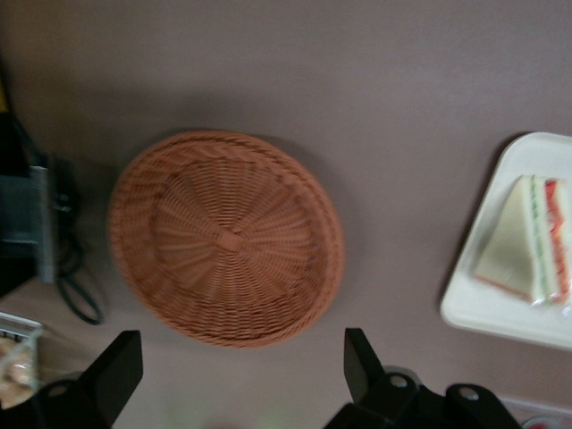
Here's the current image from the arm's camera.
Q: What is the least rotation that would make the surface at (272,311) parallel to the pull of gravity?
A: 35 degrees
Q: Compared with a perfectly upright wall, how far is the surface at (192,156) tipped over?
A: 39 degrees
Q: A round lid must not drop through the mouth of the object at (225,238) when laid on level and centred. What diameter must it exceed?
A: 10.8 inches
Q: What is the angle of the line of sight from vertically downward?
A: 23 degrees
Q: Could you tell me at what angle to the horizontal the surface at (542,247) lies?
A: 63 degrees
